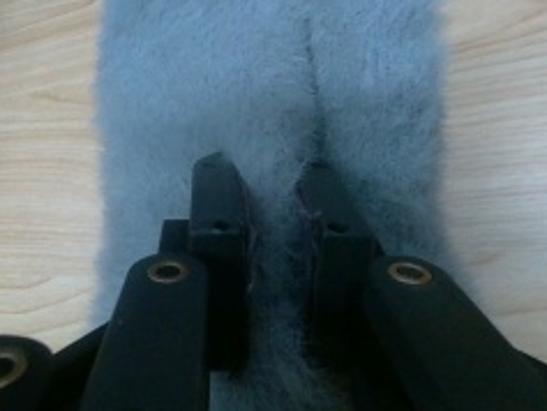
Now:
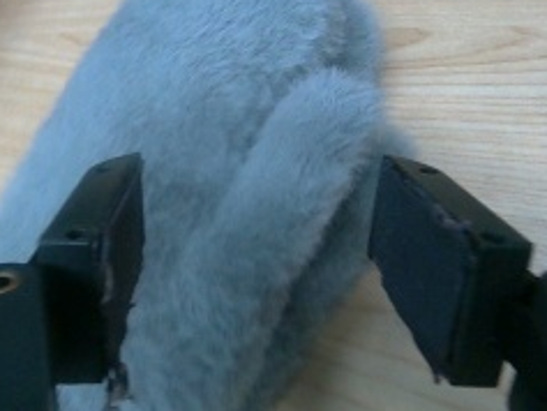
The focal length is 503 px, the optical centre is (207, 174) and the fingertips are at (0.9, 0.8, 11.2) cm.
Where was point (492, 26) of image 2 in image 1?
[510, 1]
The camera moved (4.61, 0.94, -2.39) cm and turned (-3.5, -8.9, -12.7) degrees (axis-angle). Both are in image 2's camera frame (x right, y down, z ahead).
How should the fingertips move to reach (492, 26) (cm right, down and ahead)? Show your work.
Match in image 1: (510, 1)
Lens distortion: small
With the camera's turn undone = (510, 1) rotated by (3.5, 8.9, 12.7) degrees = (677, 33)
Shift in x = 677 - 492 = 185 px
Pixels from centre = 677 - 207 = 470 px
Depth = (focal length · move right - pixels from centre · move ahead) / shift = (503 · 4.61 - 470 · (-2.39)) / 185 = (2318.83 - (-1123.3)) / 185 = 3442.13 / 185 = 18.6 cm
Right of the camera = (x - centre x) · depth / focal length = (492 - 207) · 18.6 / 503 = 10.5 cm
Down from the camera = (y - centre y) · depth / focal length = (26 - 174) · 18.6 / 503 = -5.5 cm
From the fingertips = (right, down, depth) - fingertips = (10.5, -5.5, 18.6) - (0.9, 0.8, 11.2) = (9.6, -6.3, 7.4) cm
Is that point where the fingertips would close? no
